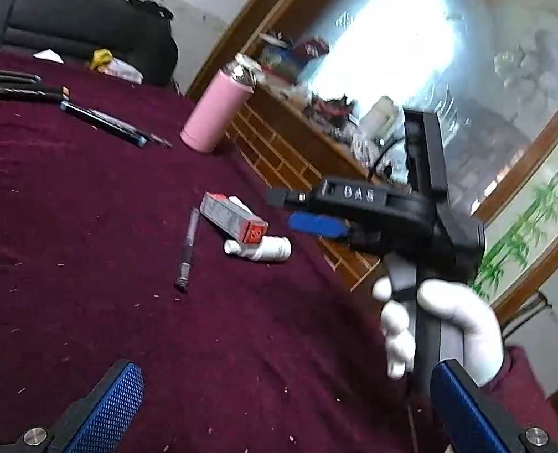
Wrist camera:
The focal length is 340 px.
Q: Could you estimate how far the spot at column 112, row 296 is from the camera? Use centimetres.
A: About 25 centimetres.
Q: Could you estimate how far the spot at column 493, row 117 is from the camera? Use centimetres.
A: About 94 centimetres.
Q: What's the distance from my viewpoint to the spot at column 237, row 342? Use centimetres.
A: About 30 centimetres.
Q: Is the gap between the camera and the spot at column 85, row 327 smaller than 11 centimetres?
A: Nope.
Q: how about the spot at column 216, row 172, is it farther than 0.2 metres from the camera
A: Yep.
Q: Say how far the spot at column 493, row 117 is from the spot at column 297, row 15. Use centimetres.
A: About 99 centimetres.
